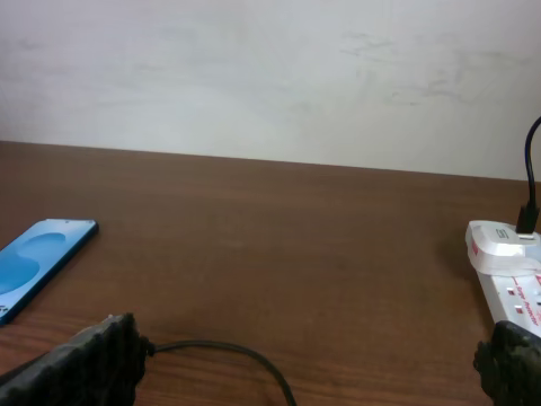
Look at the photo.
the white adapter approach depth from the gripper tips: 21.4 cm.
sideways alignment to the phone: Left by 29.5 cm.
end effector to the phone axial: 20.5 cm.
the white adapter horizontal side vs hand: Right.
